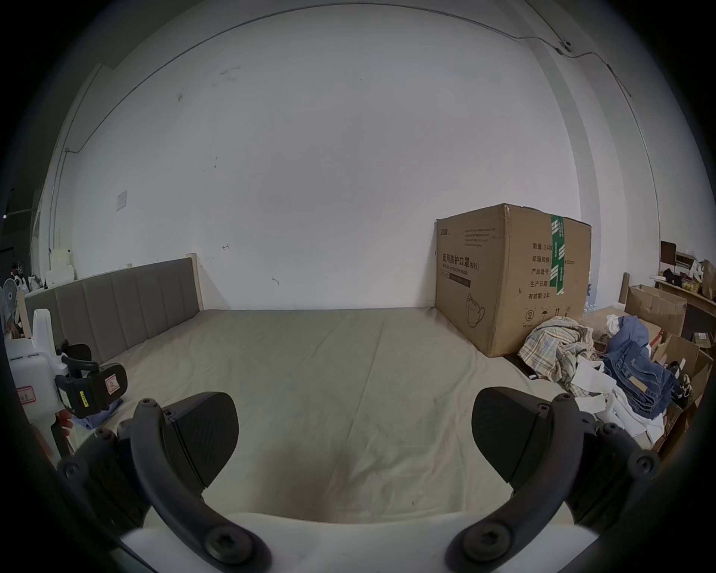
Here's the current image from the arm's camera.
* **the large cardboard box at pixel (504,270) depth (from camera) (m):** 0.539
